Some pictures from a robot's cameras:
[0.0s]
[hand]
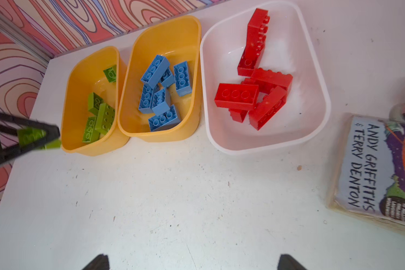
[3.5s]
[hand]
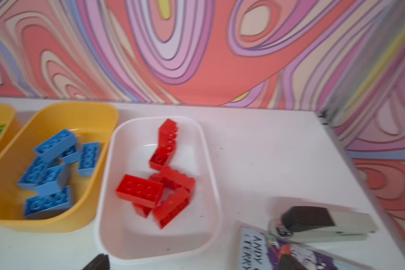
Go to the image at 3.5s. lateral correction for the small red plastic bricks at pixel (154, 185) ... 2.1 inches left
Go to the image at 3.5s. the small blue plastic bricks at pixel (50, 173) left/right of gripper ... left
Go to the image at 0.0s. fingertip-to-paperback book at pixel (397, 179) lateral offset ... 9.6 inches right
